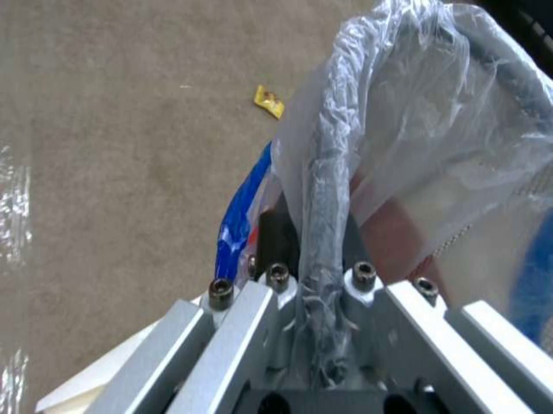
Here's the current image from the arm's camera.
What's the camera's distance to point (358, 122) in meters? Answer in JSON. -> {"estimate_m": 0.112}
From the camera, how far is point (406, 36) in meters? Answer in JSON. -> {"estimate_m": 0.130}
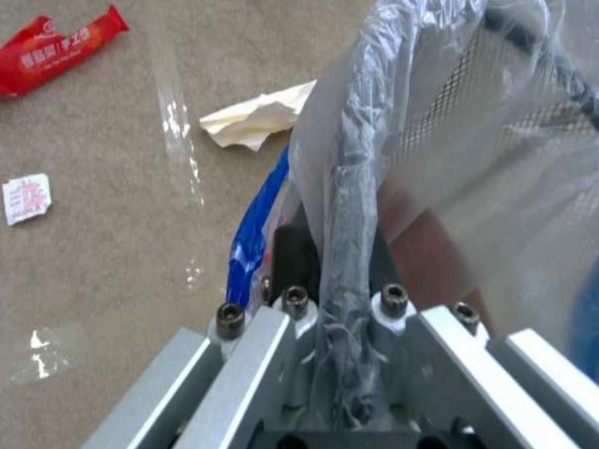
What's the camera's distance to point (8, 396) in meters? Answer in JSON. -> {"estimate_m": 0.333}
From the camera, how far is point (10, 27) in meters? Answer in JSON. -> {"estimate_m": 0.473}
